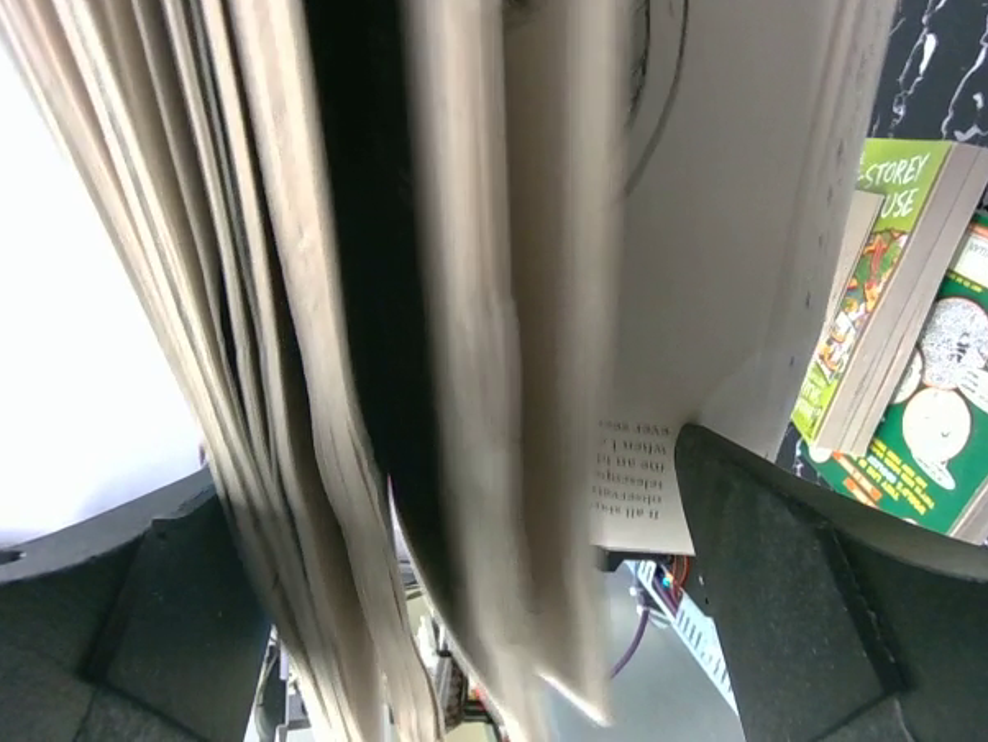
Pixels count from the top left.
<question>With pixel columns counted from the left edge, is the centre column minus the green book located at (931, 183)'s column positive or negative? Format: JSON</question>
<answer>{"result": "negative"}</answer>
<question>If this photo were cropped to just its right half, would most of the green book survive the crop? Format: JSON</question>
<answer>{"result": "yes"}</answer>
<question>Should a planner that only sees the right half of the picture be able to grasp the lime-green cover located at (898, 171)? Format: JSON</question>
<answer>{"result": "yes"}</answer>
